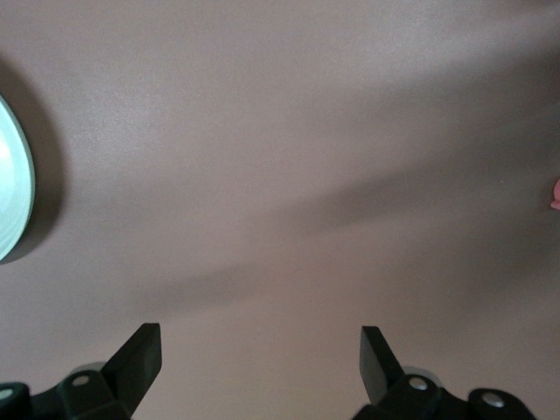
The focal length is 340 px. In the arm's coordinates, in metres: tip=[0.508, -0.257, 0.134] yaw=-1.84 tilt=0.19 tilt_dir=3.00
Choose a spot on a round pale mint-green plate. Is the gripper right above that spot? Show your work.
Round pale mint-green plate: at (16, 162)
Where the gripper would land: (266, 241)
Gap right in the image ≈ -0.193 m
Gap up in the image ≈ 0.076 m
Image right, in the arm's axes = (cos(yaw), sin(yaw)) = (cos(-1.84), sin(-1.84)) = (-0.266, -0.964)
Image up, in the arm's axes = (-sin(yaw), cos(yaw)) = (0.964, -0.266)
Move = gap right · image right + gap up · image up = -0.193 · (-0.266, -0.964) + 0.076 · (0.964, -0.266) = (0.125, 0.166) m
Target = tip + move = (0.508, -0.257) + (0.125, 0.166) = (0.633, -0.091) m
Distance to move = √(0.125² + 0.166²) = 0.208 m
Lined up (within 0.02 m)? 0.208 ≥ 0.02, so no
